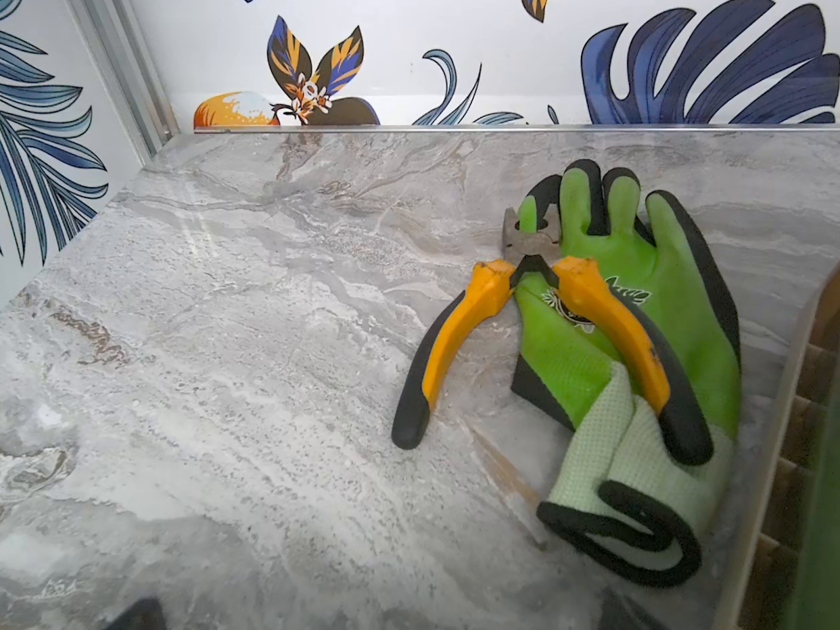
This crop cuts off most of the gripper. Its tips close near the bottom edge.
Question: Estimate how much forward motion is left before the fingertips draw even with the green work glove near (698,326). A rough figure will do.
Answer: About 12 cm along the axis.

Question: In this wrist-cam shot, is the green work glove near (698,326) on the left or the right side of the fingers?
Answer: My answer: right.

